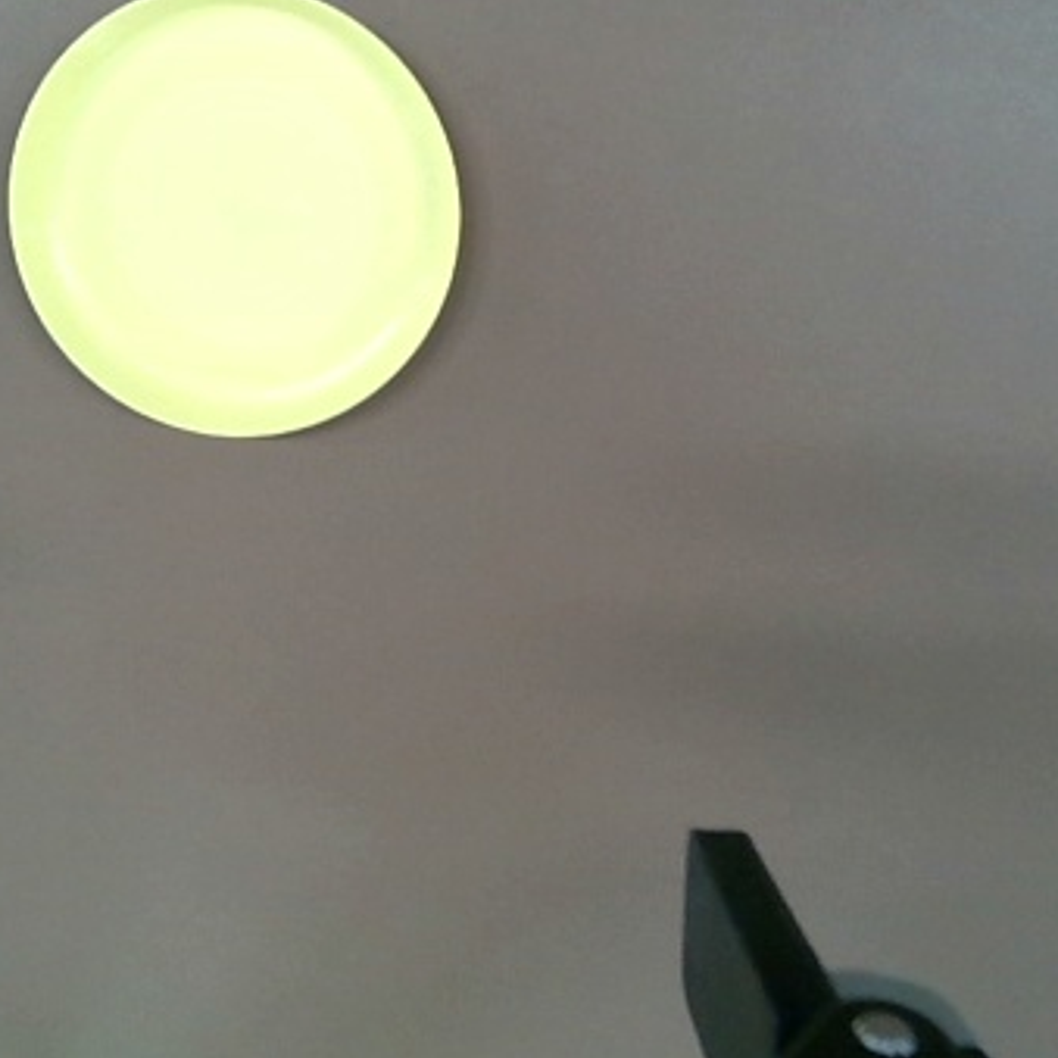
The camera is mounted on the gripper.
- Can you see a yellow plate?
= Yes
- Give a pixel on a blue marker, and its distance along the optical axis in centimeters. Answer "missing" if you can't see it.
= missing
